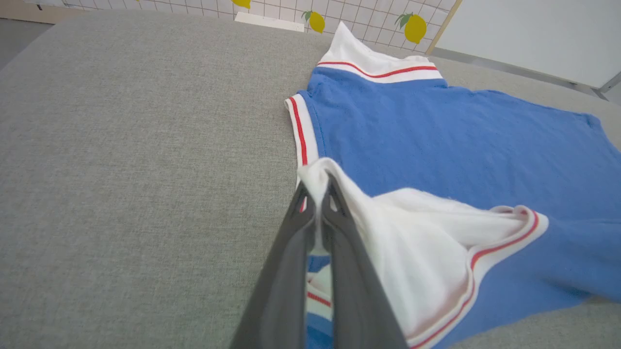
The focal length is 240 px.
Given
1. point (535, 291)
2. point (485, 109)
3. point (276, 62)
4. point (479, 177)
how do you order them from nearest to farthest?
point (535, 291) → point (479, 177) → point (276, 62) → point (485, 109)

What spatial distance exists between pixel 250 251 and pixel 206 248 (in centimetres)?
2.8

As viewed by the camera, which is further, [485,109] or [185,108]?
[485,109]

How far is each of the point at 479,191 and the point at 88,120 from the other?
1.160ft

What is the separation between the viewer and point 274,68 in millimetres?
266

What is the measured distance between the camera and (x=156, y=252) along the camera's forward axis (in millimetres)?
147

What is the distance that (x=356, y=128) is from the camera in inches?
9.03

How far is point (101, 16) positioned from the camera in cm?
29.8

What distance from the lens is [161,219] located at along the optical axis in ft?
0.52

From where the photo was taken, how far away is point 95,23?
11.17 inches

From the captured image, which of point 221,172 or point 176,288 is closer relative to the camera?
point 176,288

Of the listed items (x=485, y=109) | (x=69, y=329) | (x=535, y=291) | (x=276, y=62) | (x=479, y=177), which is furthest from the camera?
(x=485, y=109)

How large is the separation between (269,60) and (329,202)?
23.7 centimetres

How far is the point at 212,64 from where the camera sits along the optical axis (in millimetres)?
252

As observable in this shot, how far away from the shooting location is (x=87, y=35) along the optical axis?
26.5cm

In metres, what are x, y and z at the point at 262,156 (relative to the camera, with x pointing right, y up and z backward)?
(-0.039, 0.007, -0.196)

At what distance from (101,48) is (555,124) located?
59.1 centimetres

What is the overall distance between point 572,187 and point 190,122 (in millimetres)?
406

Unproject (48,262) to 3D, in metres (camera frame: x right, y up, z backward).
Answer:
(-0.160, -0.061, -0.134)

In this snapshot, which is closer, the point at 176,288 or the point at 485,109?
the point at 176,288

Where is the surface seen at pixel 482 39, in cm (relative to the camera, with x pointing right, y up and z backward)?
(76.3, 55.4, -100.6)

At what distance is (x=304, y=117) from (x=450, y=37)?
3.671 ft

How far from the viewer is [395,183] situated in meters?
0.20
